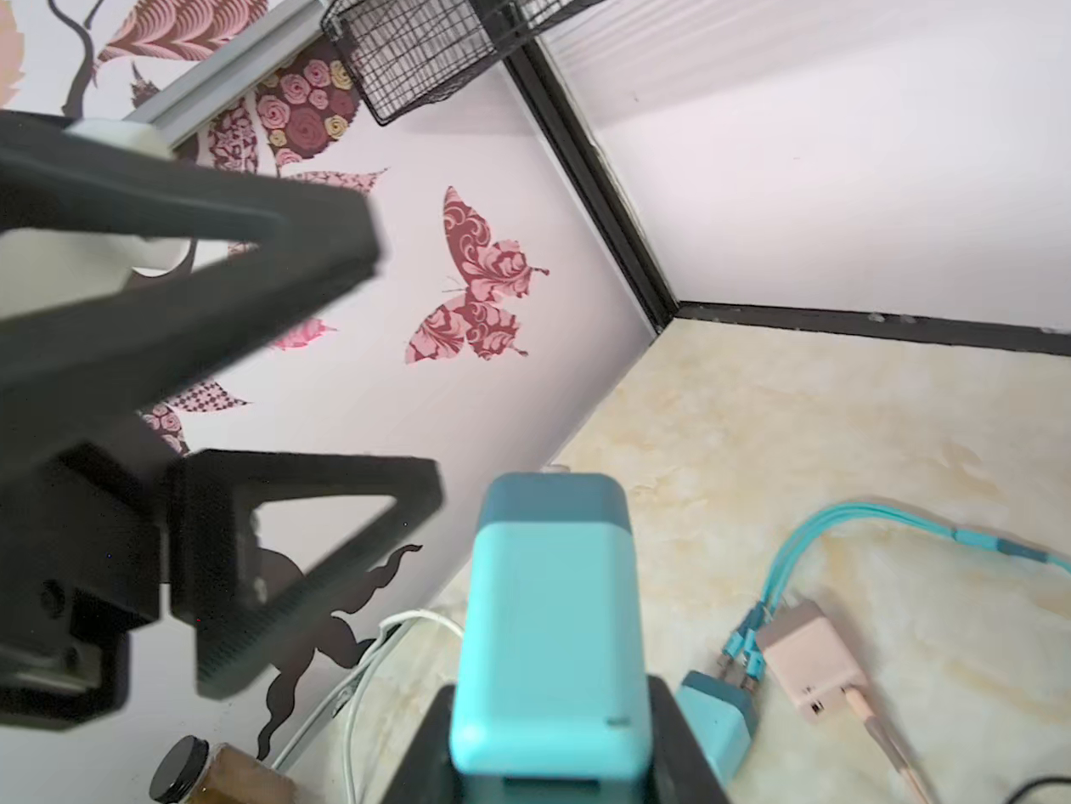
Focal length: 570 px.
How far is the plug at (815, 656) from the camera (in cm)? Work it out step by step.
Real span ≈ 4.2 cm
Edges: (777, 682), (842, 639)
Apparent span = √((842 − 777)² + (682 − 639)²) = 78 px
Depth = focal length × real span ÷ apparent span = 570 × 4.2 ÷ 78 = 30.7 cm
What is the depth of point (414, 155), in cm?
56.9
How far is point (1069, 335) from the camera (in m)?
0.402
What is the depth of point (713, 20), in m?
0.447
